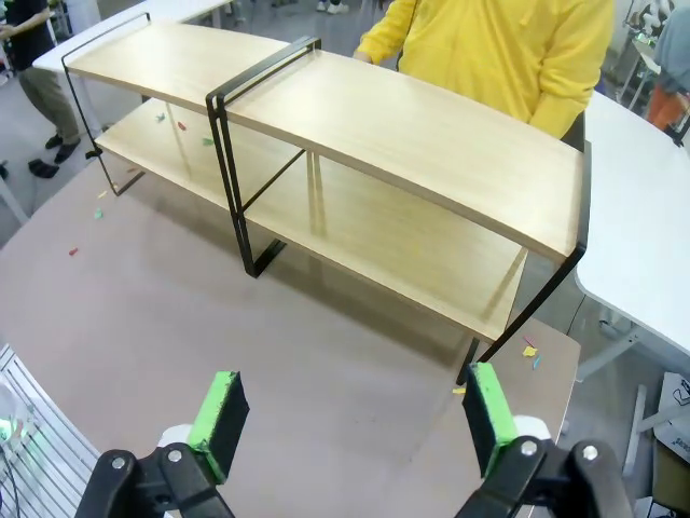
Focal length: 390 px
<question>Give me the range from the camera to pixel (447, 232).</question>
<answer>55.5 centimetres</answer>
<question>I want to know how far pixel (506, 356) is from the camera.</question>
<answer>61.6 centimetres</answer>
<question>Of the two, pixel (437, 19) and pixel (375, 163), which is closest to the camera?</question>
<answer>Pixel (375, 163)</answer>
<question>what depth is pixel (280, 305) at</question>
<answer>65.1 centimetres</answer>
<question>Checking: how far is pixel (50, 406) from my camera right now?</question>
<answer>62.3 centimetres</answer>
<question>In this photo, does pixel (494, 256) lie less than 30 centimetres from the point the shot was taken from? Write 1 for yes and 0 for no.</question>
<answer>0</answer>
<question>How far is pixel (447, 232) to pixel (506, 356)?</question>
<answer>24.7 centimetres</answer>
